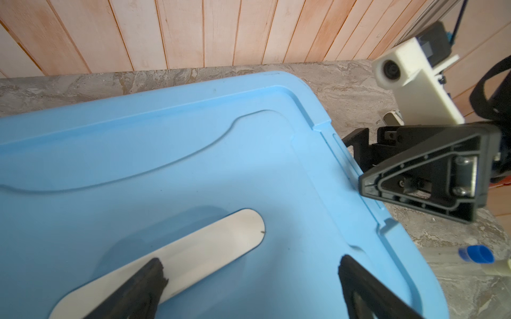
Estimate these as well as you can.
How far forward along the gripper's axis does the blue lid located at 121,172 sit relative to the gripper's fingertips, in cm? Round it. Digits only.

4

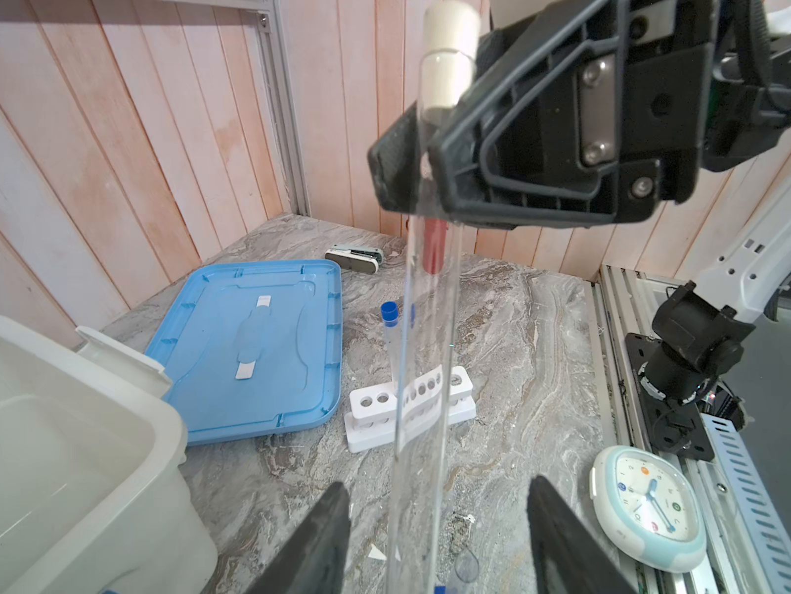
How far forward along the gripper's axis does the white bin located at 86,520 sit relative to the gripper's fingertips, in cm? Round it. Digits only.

4

